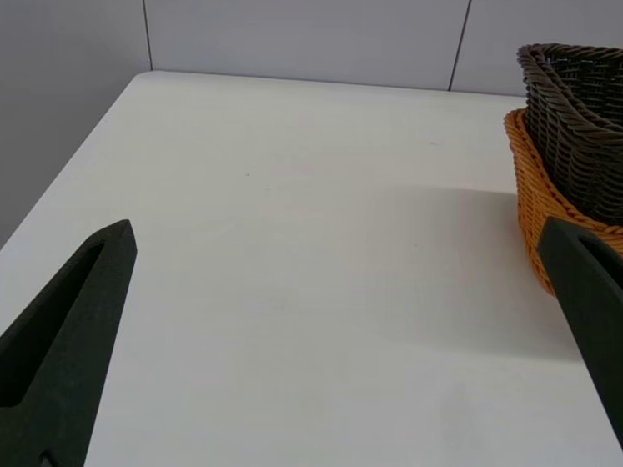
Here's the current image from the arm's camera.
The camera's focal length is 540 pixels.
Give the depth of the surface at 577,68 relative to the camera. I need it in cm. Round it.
about 47cm
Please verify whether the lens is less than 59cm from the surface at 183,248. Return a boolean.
true
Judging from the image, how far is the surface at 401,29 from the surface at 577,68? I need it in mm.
about 268mm
